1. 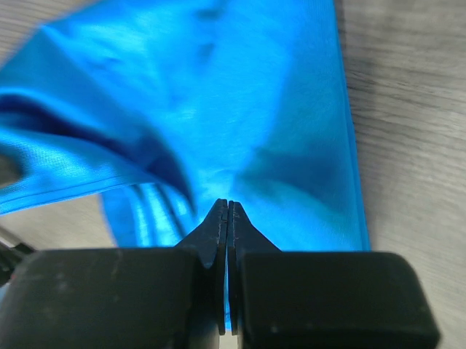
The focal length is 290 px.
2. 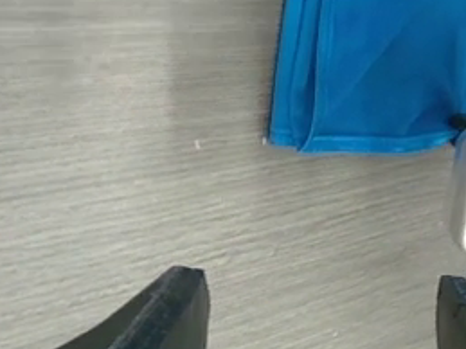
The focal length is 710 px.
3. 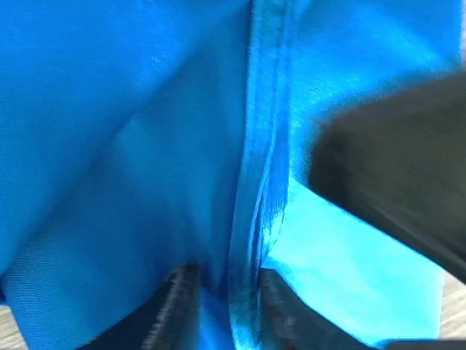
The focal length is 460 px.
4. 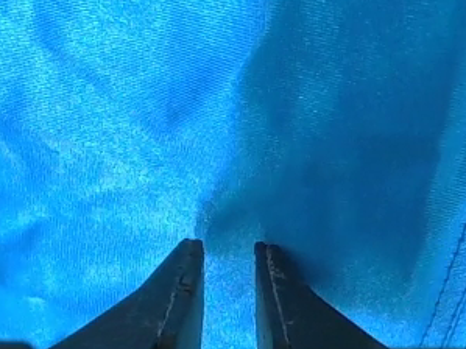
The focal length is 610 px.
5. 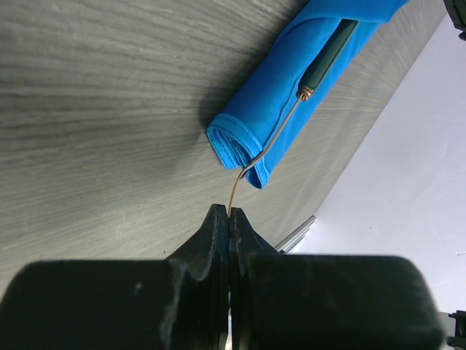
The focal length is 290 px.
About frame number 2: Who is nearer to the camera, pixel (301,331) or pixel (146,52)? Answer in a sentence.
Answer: The nearer one is pixel (146,52).
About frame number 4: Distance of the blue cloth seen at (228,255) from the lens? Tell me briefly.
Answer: Looks like 16 cm.
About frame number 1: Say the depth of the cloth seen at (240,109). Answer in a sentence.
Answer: Its depth is about 13 cm.
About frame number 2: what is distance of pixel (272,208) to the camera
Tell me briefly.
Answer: 34 cm or so.
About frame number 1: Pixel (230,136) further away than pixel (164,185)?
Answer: No
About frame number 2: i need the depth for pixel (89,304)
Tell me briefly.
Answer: About 30 cm.
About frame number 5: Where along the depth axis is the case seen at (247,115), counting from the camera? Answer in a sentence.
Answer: It's roughly 14 cm from the lens.
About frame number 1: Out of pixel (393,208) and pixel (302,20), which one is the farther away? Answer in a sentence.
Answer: Pixel (393,208) is further away.
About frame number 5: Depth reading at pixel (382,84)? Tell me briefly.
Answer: 45 cm from the camera.
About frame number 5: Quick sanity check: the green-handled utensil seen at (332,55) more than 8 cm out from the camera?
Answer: Yes
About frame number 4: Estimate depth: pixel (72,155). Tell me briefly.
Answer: Estimated at 16 cm.
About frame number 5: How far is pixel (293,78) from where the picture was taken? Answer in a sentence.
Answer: It's about 14 cm away.
